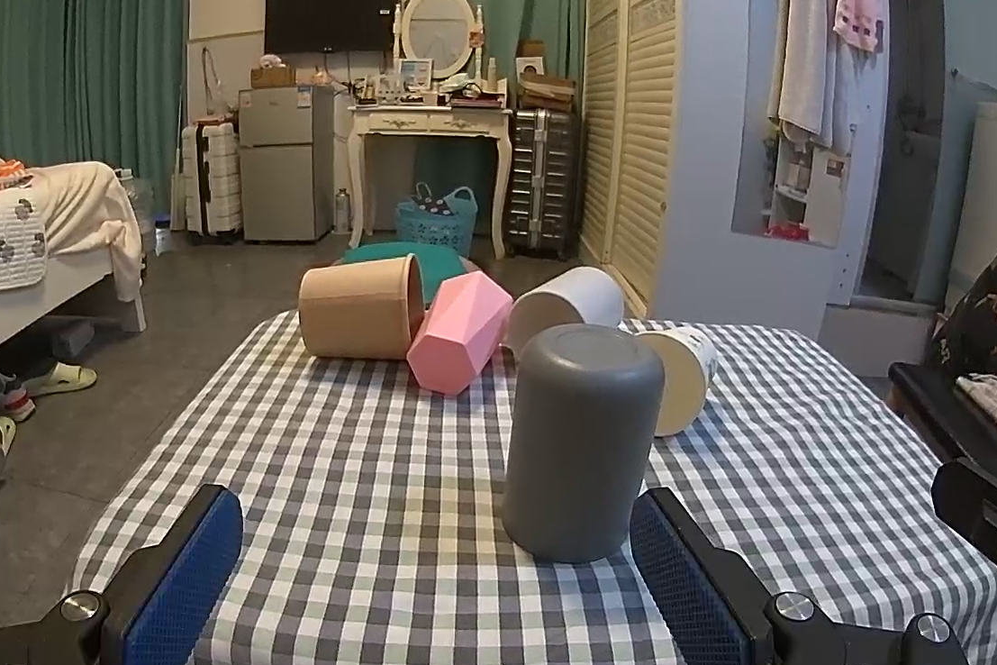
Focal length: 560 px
(1) Would the tan cup near (359, 308) have a smaller row number than the grey cup near (582, 441) in an image array where row 0 is the top?
Solution: Yes.
(2) Is the x-value of the tan cup near (359, 308) larger than that of the grey cup near (582, 441) in the image?
Solution: No.
(3) Along the camera's left-right direction, which way would the tan cup near (359, 308) have to move to get closer to the grey cup near (582, 441): right or left?
Solution: Right.
(4) Of the tan cup near (359, 308) and the grey cup near (582, 441), is the tan cup near (359, 308) the one that isn't nearer the camera?
Solution: Yes.
